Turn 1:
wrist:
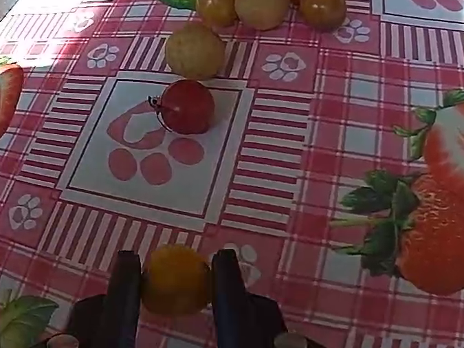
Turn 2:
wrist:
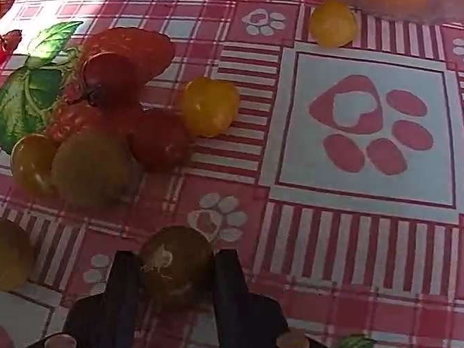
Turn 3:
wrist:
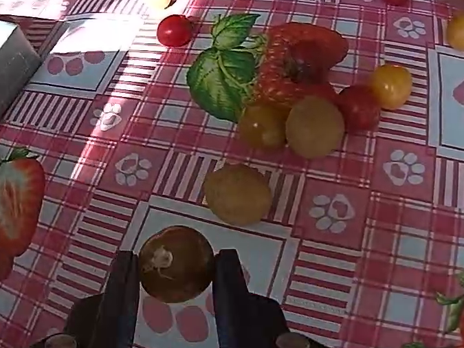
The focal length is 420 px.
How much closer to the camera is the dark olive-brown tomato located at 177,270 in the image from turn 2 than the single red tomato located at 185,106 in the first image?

5.2 centimeters

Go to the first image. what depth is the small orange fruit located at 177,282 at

~11.4 centimeters

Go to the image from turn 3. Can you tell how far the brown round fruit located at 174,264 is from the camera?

~11.6 centimeters

